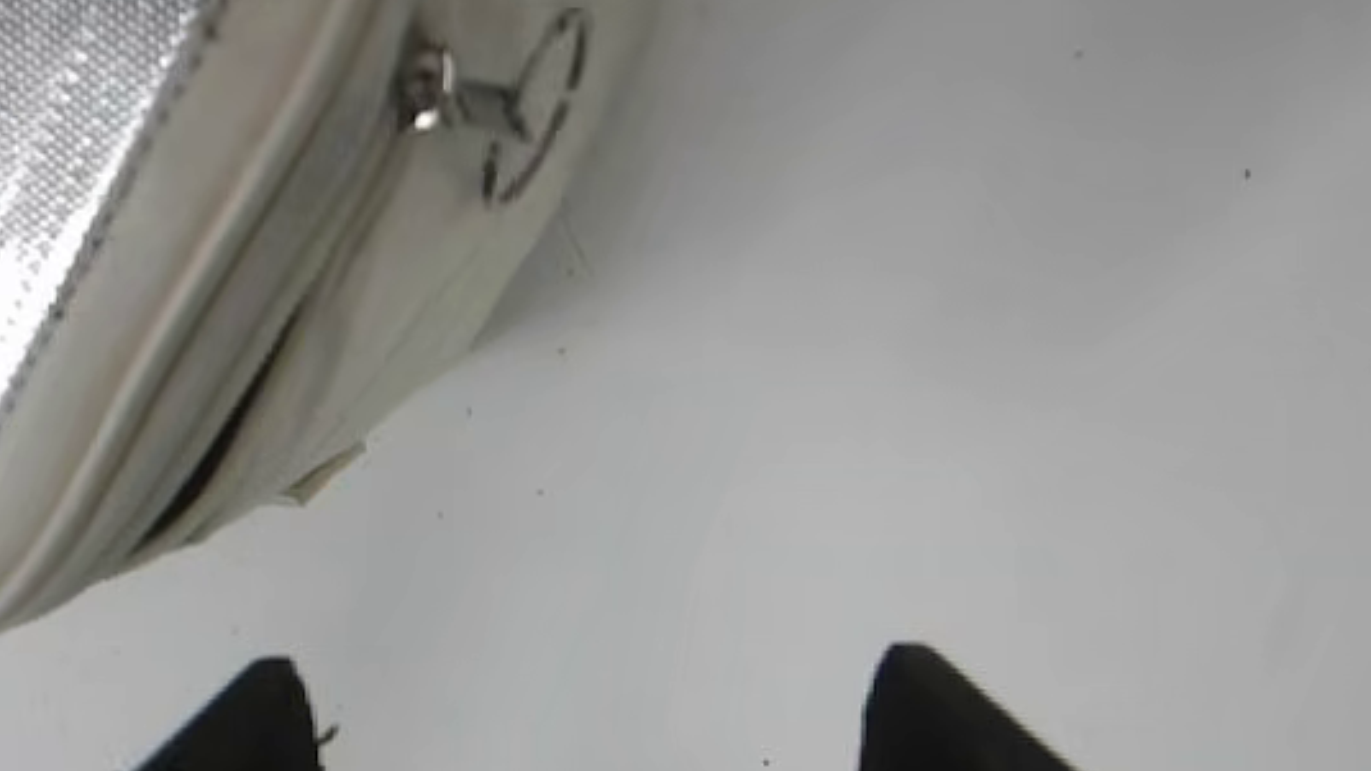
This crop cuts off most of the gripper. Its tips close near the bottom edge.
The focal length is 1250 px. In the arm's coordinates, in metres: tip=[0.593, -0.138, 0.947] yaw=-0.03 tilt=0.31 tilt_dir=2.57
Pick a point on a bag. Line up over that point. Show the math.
Bag: at (114, 257)
Going straight down, the gripper lands at: (776, 413)
Error right in the picture ≈ -0.061 m
Error up in the picture ≈ 0.044 m
Picture right, in the arm's axes = (cos(yaw), sin(yaw)) = (cos(-0.03), sin(-0.03)) = (1.000, -0.030)
Picture up, in the arm's axes = (-sin(yaw), cos(yaw)) = (0.030, 1.000)
Move = error right × picture right + error up × picture up = -0.061 × (1.000, -0.030) + 0.044 × (0.030, 1.000) = (-0.060, 0.046) m
New position = tip + move = (0.593, -0.138) + (-0.060, 0.046) = (0.533, -0.092) m
Distance to move = √((-0.060)² + 0.046²) = 0.076 m
Lined up before moving (within 0.02 m)? 0.076 ≥ 0.02, so no
